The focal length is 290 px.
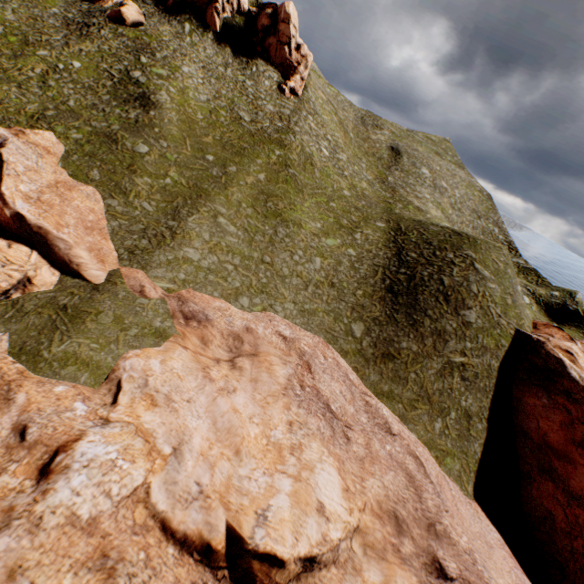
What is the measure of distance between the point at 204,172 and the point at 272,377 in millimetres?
22067

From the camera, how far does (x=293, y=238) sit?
29078 millimetres

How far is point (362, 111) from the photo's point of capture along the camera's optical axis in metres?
66.3

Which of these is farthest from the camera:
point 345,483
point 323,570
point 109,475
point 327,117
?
point 327,117

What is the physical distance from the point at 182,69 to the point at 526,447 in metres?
54.4

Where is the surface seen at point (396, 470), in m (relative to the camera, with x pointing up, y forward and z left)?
(-11.11, 18.19, -6.51)

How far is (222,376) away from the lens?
60.8ft

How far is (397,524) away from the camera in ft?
52.9

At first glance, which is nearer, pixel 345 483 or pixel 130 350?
pixel 345 483

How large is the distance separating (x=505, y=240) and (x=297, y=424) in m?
56.5

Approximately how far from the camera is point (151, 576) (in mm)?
10852

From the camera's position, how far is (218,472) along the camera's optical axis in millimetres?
14312

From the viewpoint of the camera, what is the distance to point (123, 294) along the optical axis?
19609mm

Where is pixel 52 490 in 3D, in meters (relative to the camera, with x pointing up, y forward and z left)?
(-7.51, 11.05, 9.06)

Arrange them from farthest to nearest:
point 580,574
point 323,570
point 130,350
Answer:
point 580,574 → point 130,350 → point 323,570

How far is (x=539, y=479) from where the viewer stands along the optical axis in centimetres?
2322

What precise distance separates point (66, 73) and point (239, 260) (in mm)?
28908

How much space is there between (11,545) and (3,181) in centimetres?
2175

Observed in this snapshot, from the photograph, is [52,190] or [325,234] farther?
[325,234]

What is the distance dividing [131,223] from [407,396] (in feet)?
86.2

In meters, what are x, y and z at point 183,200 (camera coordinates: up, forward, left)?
(8.43, 26.83, 9.93)

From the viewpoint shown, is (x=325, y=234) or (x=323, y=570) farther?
(x=325, y=234)

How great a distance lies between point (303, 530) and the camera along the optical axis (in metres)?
13.8
